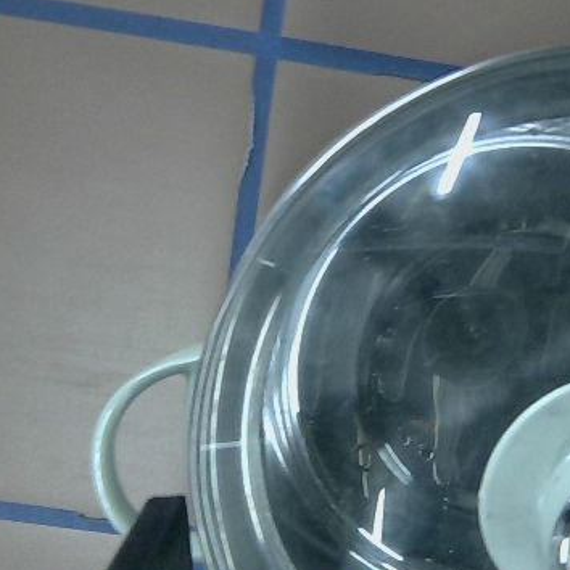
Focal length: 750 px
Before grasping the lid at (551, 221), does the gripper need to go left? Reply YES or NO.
NO.
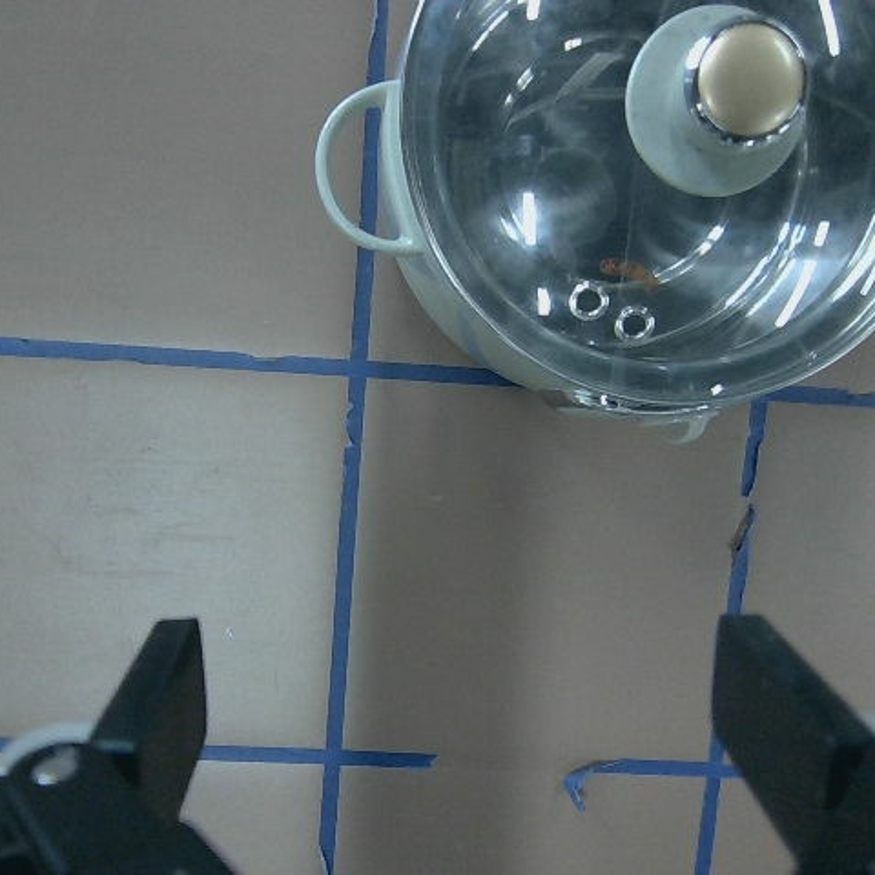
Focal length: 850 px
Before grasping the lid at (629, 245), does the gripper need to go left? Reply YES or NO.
NO.
